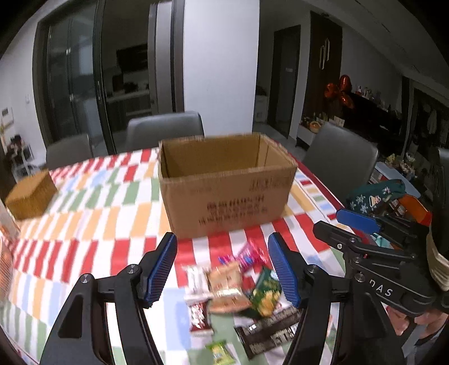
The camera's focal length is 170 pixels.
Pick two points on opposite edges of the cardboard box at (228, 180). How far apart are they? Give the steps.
Actual size ≈ 19.8 cm
Edges: (224, 136), (234, 229)
Apparent size = √((234 − 224)² + (229 − 136)²) = 94 px
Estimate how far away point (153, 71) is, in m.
1.18
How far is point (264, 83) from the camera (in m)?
3.03
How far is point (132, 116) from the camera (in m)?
2.79
